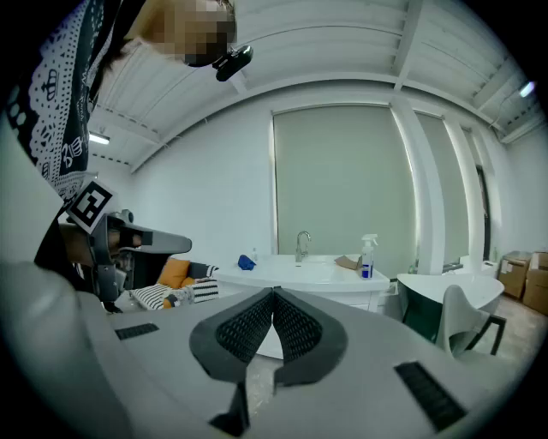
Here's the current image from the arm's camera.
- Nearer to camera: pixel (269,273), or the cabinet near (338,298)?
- It looks like the cabinet near (338,298) is nearer.
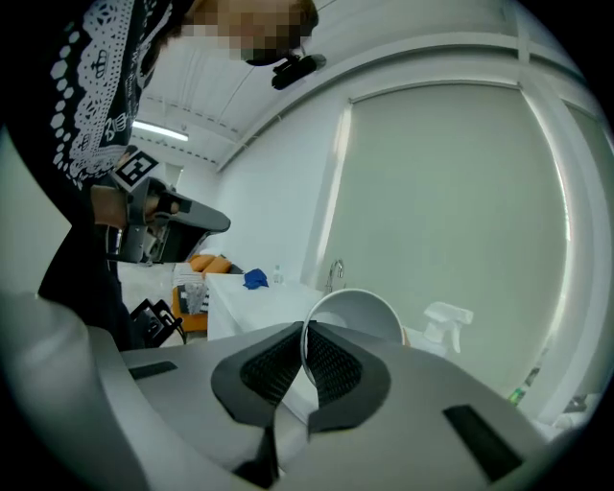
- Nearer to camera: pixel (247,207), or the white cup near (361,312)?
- It looks like the white cup near (361,312) is nearer.
